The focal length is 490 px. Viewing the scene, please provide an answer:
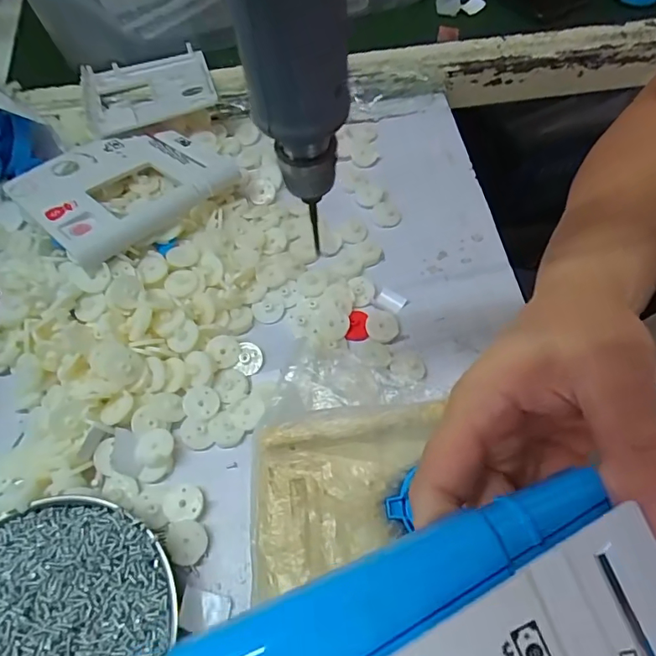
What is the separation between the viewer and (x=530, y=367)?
0.179 metres

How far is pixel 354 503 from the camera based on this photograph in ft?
0.868

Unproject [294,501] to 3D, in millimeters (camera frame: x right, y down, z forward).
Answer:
(-19, 94, 265)

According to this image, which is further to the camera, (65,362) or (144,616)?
(65,362)

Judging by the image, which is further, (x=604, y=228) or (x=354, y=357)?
(x=354, y=357)

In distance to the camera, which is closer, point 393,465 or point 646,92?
point 393,465

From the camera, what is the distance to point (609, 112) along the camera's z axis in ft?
2.635

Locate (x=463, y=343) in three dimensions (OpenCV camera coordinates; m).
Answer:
(0.095, 0.011, 0.340)

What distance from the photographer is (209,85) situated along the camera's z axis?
44.6 cm

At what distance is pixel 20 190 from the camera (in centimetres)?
36.7

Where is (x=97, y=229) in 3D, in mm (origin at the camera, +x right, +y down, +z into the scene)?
(-161, -69, 341)

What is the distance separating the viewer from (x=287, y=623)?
0.143m

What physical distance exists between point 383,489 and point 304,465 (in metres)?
0.046

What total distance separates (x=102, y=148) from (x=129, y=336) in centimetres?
17.6

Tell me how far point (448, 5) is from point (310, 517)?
0.563 meters

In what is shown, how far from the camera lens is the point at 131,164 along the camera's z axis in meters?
0.386

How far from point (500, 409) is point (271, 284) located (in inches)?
8.75

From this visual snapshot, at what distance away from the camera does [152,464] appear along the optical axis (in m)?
0.296

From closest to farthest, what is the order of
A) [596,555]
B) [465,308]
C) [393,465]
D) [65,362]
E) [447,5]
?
[596,555], [393,465], [65,362], [465,308], [447,5]

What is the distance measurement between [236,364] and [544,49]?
0.441 meters

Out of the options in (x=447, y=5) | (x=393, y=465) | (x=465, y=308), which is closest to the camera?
(x=393, y=465)

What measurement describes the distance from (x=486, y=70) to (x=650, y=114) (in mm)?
218

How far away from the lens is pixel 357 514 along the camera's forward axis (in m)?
0.262
